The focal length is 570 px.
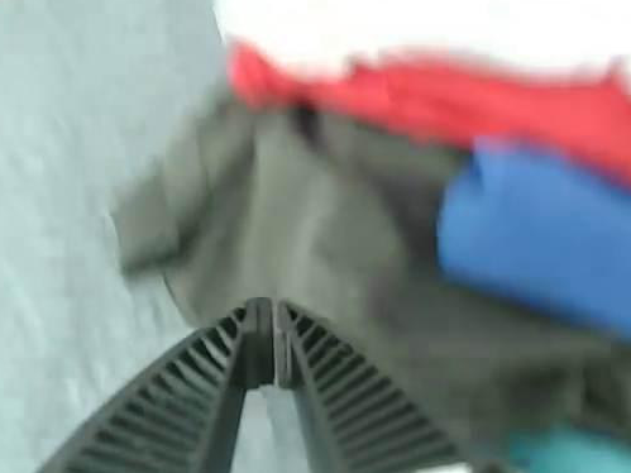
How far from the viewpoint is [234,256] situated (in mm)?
235

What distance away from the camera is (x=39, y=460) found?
220 millimetres

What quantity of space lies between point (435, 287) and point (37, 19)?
0.33 m

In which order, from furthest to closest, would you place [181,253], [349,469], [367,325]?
[181,253] > [367,325] > [349,469]

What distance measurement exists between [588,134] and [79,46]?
0.976 feet

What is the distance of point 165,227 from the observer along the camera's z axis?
26.3 centimetres

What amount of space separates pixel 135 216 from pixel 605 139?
0.20 metres

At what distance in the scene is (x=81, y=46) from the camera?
34.9cm

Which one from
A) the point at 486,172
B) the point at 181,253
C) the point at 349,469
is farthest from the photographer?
the point at 181,253

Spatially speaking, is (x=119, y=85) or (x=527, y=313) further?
(x=119, y=85)

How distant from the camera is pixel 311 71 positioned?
23.6cm

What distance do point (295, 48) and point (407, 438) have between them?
18.4 cm

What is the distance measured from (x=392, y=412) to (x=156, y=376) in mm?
42

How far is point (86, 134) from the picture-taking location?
0.31m

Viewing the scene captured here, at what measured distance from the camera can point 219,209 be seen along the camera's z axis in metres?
0.25

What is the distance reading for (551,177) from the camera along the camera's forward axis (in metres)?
0.19

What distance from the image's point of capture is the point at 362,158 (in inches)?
8.93

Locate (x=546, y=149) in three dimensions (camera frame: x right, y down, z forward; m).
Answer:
(0.080, -0.030, 0.197)

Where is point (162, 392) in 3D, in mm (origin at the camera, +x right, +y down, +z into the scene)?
(-26, 26, 98)

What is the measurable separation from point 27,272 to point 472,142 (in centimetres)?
20.8

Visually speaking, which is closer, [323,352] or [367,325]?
[323,352]

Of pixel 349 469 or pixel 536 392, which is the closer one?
pixel 349 469

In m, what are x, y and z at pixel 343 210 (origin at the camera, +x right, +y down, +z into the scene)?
(0.010, -0.009, 0.198)
